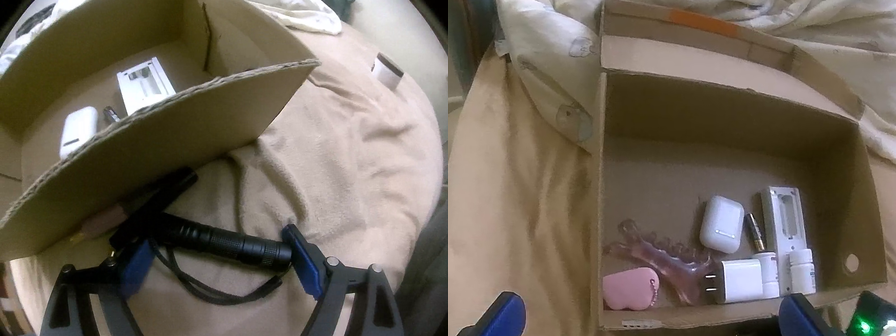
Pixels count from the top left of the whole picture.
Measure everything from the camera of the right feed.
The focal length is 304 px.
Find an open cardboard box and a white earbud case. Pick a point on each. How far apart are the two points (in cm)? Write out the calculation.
Open cardboard box: at (868, 185), depth ≈ 27.1 cm
White earbud case: at (720, 223), depth ≈ 29.7 cm
Gap across the image ≈ 17.3 cm
Depth gap = 29.7 - 27.1 = 2.6 cm
Distance = √(gap across the image² + depth gap²) = √(17.3² + 2.6²) = 17.5 cm
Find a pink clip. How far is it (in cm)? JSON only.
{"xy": [661, 260], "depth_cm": 28.6}
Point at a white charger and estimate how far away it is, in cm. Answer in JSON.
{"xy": [737, 282], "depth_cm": 27.7}
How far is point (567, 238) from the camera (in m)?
0.288
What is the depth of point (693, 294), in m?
0.281
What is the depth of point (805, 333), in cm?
8.4
